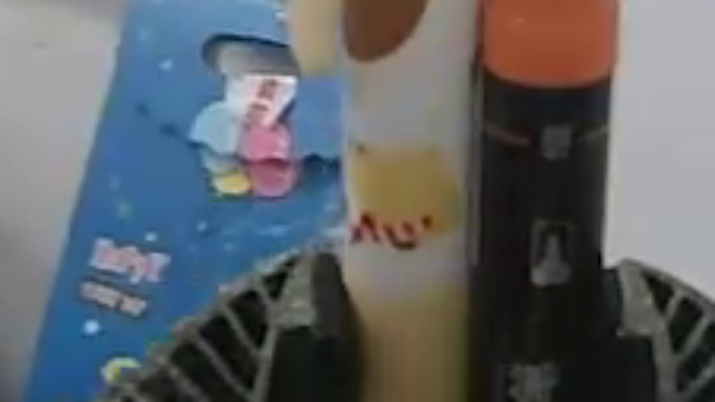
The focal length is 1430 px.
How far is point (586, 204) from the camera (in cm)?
12.1
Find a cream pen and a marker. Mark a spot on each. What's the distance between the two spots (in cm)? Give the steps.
Cream pen: pixel (403, 17), depth: about 11.4 cm
Marker: pixel (542, 207), depth: about 11.8 cm
Gap across the image: about 1.9 cm
Depth gap = 11.8 - 11.4 = 0.4 cm
Straight-line distance = sqrt(gap across the image^2 + depth gap^2) = sqrt(1.9^2 + 0.4^2) = 1.9 cm
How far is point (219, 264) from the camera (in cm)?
69.9
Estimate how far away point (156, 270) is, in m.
0.709
